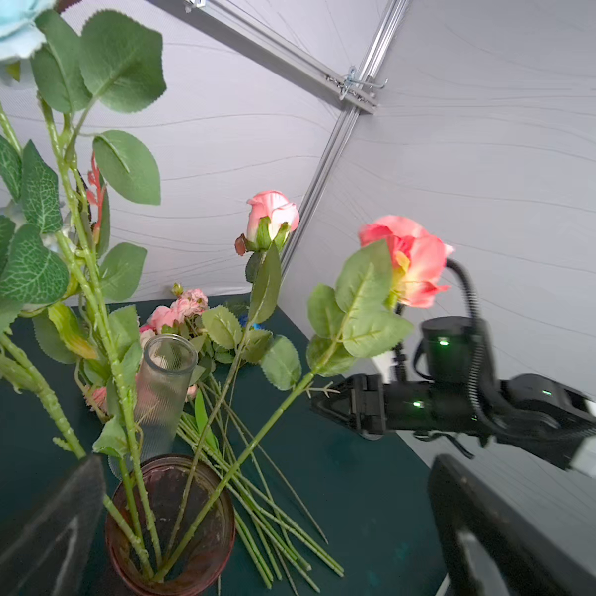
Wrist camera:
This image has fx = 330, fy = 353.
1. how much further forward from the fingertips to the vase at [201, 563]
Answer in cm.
Approx. 7.4 cm
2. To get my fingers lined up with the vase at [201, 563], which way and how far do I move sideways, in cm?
Left 4.7 cm
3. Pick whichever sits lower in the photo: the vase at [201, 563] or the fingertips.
The vase at [201, 563]
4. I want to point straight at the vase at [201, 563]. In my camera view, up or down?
Down
